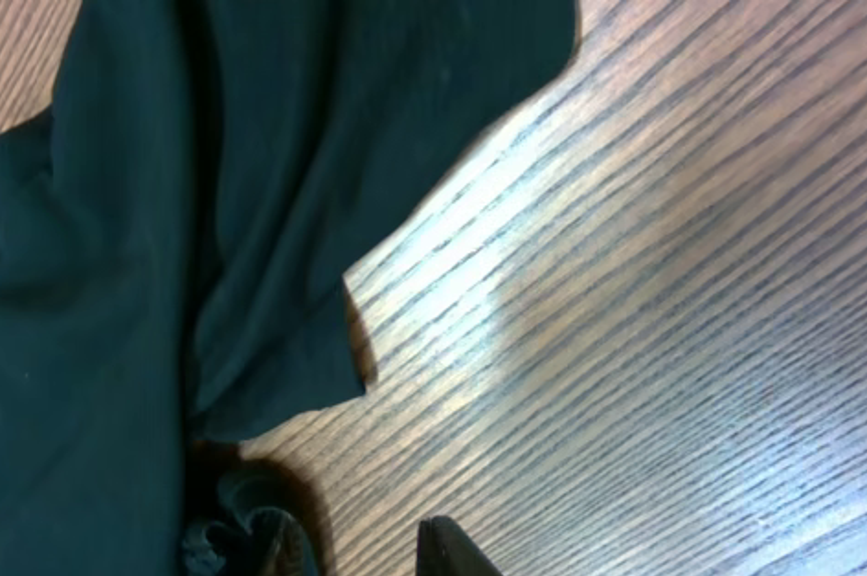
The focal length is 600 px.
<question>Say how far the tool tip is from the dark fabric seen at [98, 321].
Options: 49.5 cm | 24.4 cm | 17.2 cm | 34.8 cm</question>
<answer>17.2 cm</answer>
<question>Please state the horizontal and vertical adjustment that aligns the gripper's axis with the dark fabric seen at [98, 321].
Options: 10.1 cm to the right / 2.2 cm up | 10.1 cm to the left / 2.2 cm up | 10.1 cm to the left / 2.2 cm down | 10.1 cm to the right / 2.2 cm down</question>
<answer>10.1 cm to the left / 2.2 cm down</answer>
